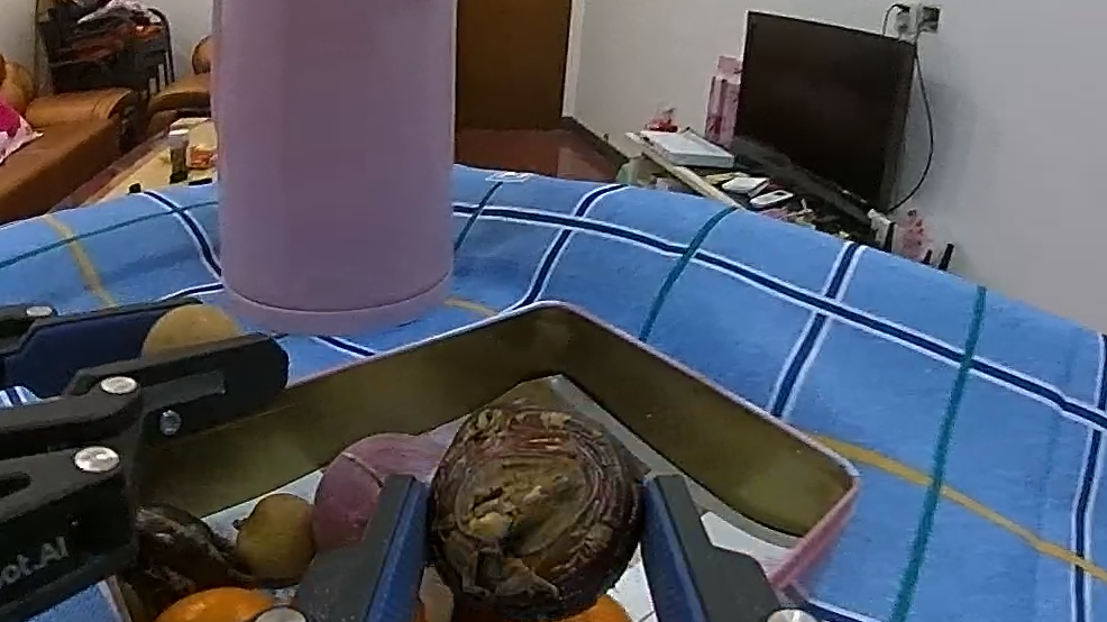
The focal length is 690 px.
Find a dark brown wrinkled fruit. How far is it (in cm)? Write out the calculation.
Position in the image: (536, 497)
Endpoints: (535, 405), (535, 621)
Apparent size = 621 - 405 = 216 px
Physical size: about 3.8 cm
Depth = focal length * physical size / apparent size = 690 * 3.8 / 216 = 12.1 cm
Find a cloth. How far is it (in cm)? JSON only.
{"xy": [1072, 447], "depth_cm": 23.9}
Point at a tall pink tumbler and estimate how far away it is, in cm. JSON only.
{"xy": [337, 1], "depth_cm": 28.1}
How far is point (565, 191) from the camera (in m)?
0.427
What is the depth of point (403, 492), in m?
0.111
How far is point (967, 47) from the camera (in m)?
1.326
